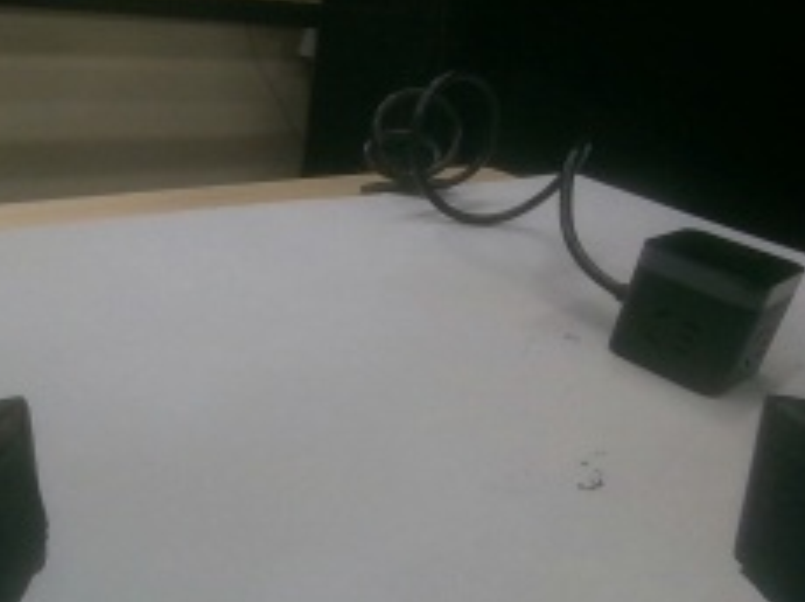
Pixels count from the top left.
> Estimate the black cube-shaped power adapter located at (708, 299)'s real width, not how big it looks in the image. No need to be exact.
approximately 7 cm
> Give me the range from the camera to the black cube-shaped power adapter located at (708, 299). No need to be exact.
approximately 33 cm
